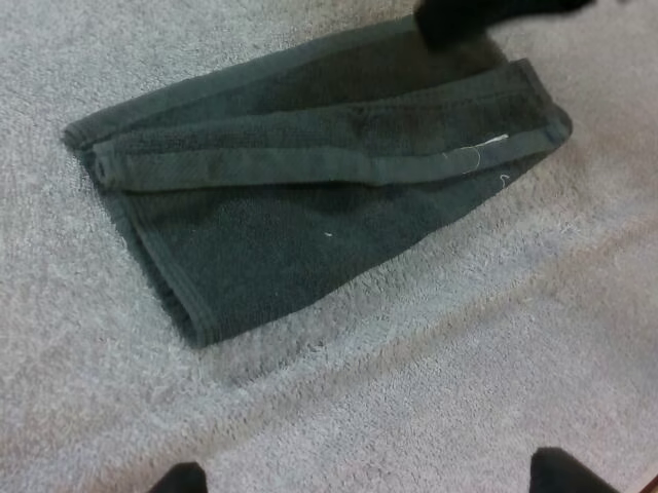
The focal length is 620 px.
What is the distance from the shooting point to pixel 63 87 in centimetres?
28.3

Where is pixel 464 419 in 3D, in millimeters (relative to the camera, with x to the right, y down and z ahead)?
(63, 84, 322)

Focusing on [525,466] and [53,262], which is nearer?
[53,262]

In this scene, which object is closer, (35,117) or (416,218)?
(35,117)

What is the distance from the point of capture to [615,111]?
0.451 m

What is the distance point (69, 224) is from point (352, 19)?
203 mm

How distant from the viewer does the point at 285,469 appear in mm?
276

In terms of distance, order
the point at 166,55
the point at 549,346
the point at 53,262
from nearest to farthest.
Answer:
the point at 53,262
the point at 166,55
the point at 549,346

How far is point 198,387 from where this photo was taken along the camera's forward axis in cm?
27.1

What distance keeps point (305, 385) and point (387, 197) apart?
11.3 centimetres

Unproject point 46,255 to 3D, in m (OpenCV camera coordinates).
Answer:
(-0.121, -0.001, 0.260)

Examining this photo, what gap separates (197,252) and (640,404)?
0.276 m

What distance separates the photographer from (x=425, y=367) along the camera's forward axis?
0.322 m

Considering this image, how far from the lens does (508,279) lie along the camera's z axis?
0.363 meters

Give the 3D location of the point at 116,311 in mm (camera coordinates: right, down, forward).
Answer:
(-95, 23, 265)

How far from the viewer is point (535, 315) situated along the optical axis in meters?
0.364

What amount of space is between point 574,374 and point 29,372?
282 mm

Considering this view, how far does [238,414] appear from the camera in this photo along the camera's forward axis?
10.83 inches

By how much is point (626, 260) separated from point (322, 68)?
9.13 inches

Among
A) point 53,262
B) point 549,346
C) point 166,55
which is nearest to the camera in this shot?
point 53,262

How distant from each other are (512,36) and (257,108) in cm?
20.3

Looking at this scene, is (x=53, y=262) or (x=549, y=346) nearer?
(x=53, y=262)

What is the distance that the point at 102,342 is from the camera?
0.259 m
